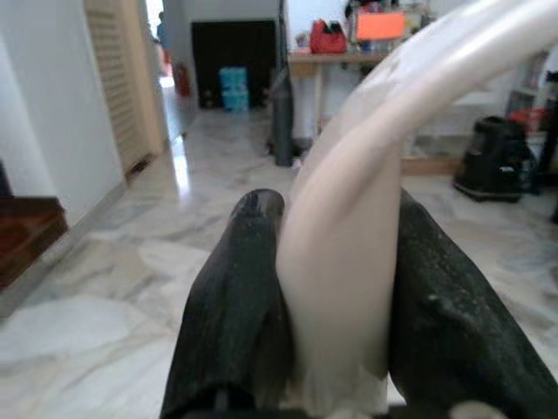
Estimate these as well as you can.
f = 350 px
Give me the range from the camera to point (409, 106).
7.5 cm.
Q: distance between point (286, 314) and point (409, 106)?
5.0 cm.
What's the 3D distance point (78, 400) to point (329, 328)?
104.8 cm.
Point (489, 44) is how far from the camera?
6.7 cm.
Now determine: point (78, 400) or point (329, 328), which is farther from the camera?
Point (78, 400).
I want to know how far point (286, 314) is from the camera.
6.3 cm.
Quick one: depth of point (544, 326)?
101.6 cm.
